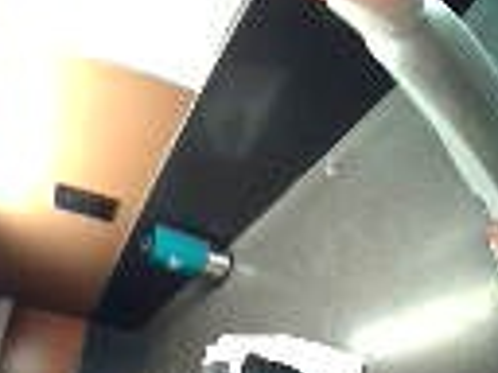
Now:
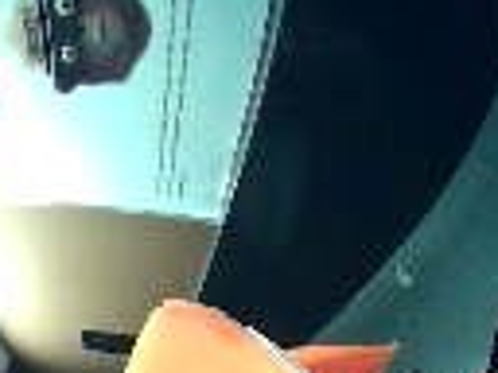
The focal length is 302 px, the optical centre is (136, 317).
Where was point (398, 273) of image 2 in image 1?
[327, 167]
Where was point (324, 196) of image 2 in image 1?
[278, 90]
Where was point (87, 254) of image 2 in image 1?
[86, 103]
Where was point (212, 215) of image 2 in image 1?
[194, 88]
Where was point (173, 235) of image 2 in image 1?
[160, 98]
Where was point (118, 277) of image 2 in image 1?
[105, 130]
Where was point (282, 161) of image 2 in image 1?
[251, 56]
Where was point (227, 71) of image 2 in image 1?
out of view
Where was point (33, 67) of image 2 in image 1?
out of view
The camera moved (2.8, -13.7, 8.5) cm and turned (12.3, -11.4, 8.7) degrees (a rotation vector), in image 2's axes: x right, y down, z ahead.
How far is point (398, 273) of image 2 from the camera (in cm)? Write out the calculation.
Match in image 1: (327, 167)
Lens distortion: too large to triangulate
Estimated depth ≈ 26.3 cm
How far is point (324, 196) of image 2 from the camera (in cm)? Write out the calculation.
Match in image 1: (278, 90)
Lens distortion: too large to triangulate
Estimated depth ≈ 23.0 cm
